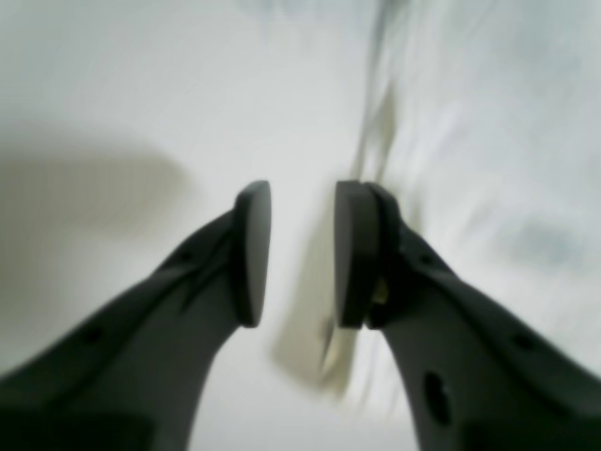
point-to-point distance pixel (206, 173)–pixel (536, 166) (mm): 175
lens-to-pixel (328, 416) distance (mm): 173
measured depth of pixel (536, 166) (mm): 182
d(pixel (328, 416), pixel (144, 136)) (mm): 165
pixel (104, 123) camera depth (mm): 160
